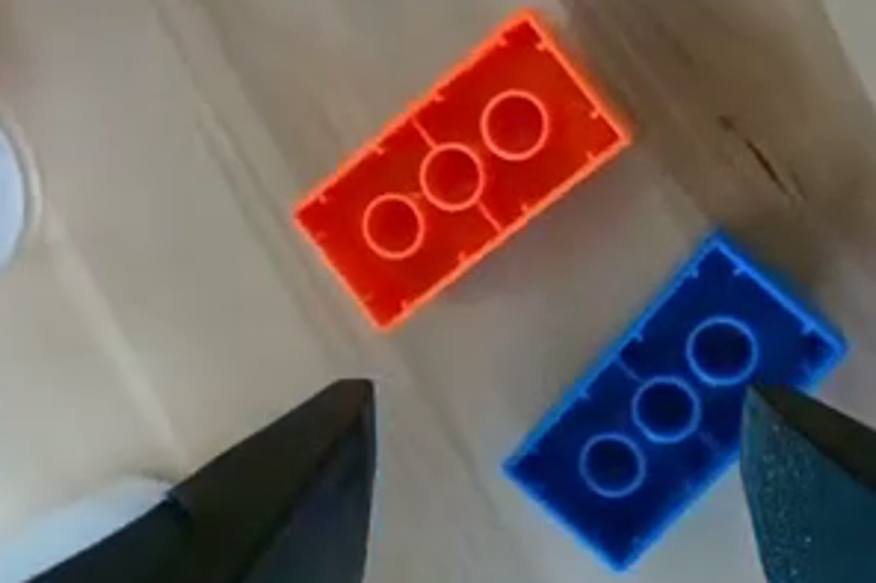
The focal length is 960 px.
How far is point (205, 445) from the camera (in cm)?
23.9
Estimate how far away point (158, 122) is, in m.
0.227
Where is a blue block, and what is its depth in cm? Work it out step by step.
Location: (634, 445)
Edges: (567, 525), (783, 288)
Size in pixels = sqrt((783 - 567)**2 + (525 - 288)**2) = 321 px
Real size ~ 6.4 cm
Depth = focal length * real size / size in pixels = 960 * 6.4 / 321 = 19.1 cm
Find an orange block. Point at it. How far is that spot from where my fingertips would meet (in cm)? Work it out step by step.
Where the fingertips would meet: at (574, 431), depth ~ 11.0 cm
Orange block: at (510, 134), depth ~ 18.5 cm
Forward = object depth - fingertip depth = 18.5 - 11.0 = 7.5 cm
Right of the fingertips ~ -0.5 cm
Down from the fingertips ~ -4.4 cm
Distance = sqrt(forward**2 + right**2 + down**2) = sqrt(7.5**2 + (-0.5)**2 + (-4.4)**2) = 8.7 cm
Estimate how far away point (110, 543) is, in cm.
6.8
